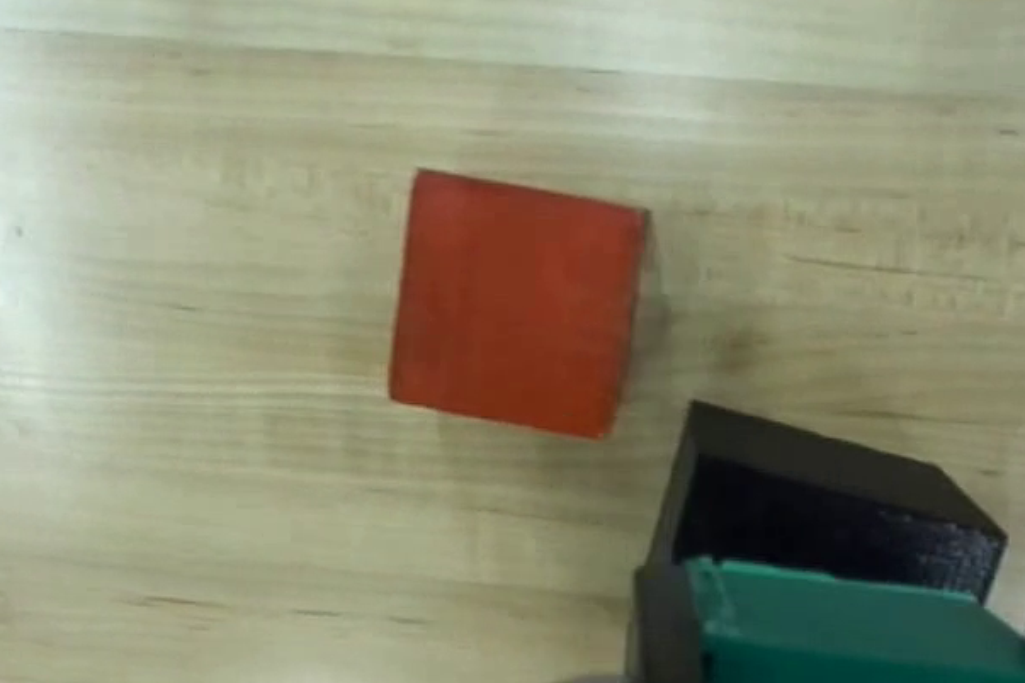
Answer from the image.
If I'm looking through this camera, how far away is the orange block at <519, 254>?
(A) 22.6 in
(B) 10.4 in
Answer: B
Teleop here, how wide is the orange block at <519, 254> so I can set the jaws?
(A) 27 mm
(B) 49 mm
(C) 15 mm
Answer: B
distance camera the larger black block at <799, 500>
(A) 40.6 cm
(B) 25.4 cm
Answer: B
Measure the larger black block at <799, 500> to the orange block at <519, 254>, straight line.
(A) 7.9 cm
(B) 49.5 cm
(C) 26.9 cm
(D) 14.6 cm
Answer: A
